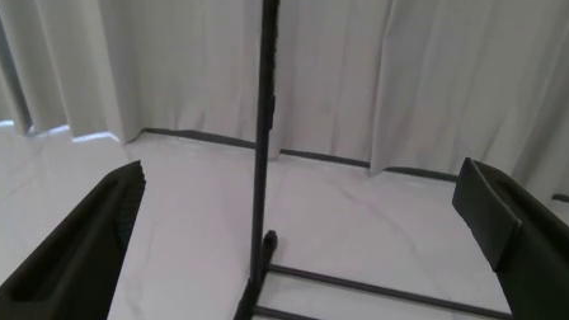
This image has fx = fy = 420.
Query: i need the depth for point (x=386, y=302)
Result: Depth: 1.02 m.
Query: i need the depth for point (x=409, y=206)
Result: Depth: 1.38 m.
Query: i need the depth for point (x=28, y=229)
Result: Depth: 1.13 m.
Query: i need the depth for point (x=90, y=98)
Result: Depth: 1.53 m.
